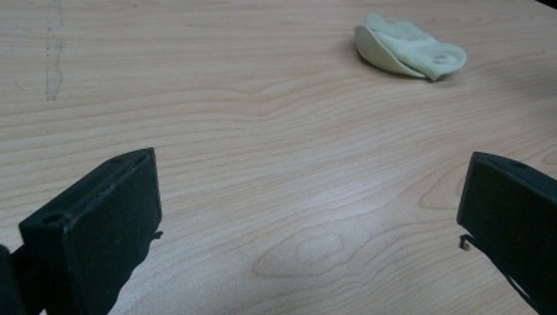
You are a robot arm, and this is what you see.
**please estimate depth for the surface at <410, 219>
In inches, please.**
6.4 in.

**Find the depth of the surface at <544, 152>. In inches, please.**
8.8 in.

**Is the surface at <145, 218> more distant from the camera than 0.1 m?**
No.

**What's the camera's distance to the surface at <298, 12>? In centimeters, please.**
34.0 cm.

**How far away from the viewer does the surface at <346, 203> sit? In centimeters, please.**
16.3 cm.

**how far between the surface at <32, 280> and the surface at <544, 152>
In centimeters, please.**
28.8 cm.

